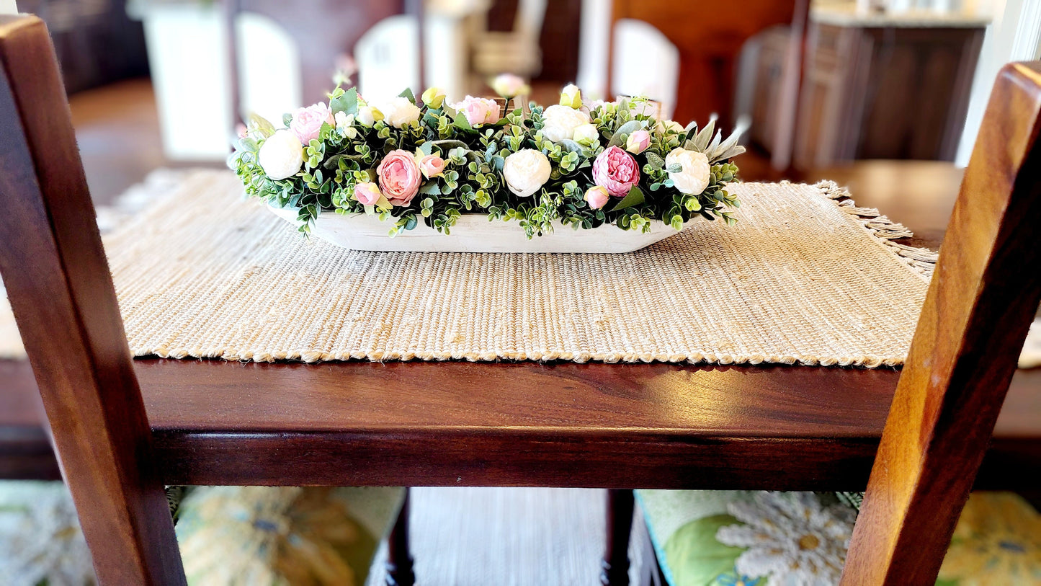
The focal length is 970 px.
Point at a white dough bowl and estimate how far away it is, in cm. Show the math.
Pixel: (474, 236)
Endpoints: (271, 208), (689, 224)
Apparent span = sqrt((689 - 271)**2 + (224 - 208)**2) = 418 px
Physical span ~ 49.2 cm
Distance from the camera = focal length * physical span / apparent span = 970 * 49.2 / 418 = 114.2 cm
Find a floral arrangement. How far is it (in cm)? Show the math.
Pixel: (487, 162)
Endpoints: (233, 154), (733, 166)
Apparent span = sqrt((733 - 233)**2 + (166 - 154)**2) = 500 px
Physical span ~ 55.6 cm
Distance from the camera = focal length * physical span / apparent span = 970 * 55.6 / 500 = 107.9 cm
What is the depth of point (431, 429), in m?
0.84
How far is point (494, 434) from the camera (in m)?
0.85
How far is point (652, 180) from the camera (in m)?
1.08
